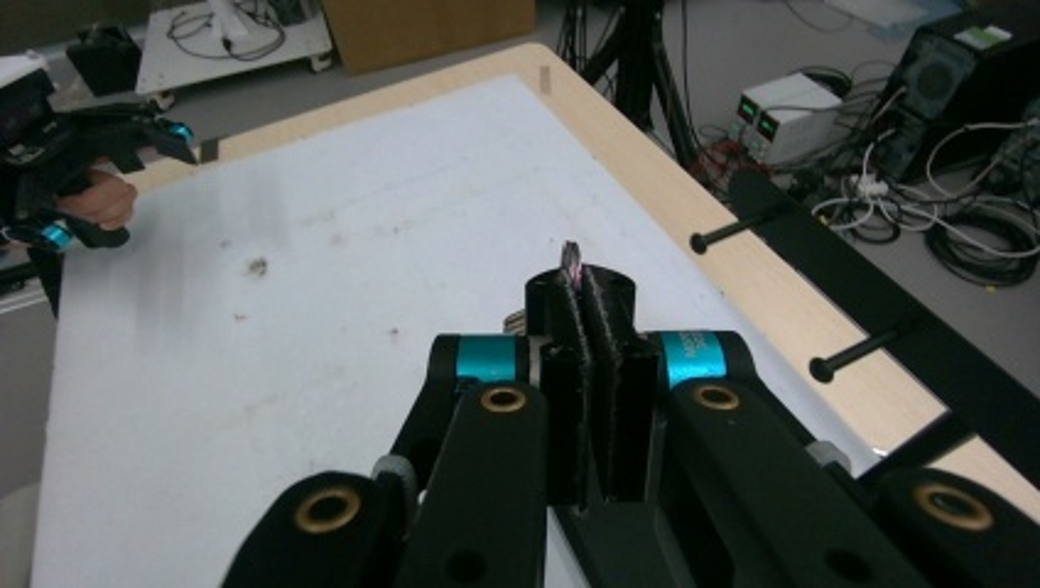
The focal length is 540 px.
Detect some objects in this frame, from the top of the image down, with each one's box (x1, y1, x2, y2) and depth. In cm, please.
1. black speaker: [871, 0, 1040, 184]; 116.9 cm
2. black tripod: [579, 0, 697, 169]; 142.9 cm
3. white cart: [135, 0, 334, 108]; 201.7 cm
4. white power adapter box: [728, 74, 841, 164]; 141.2 cm
5. coiled black cable: [925, 211, 1038, 287]; 125.1 cm

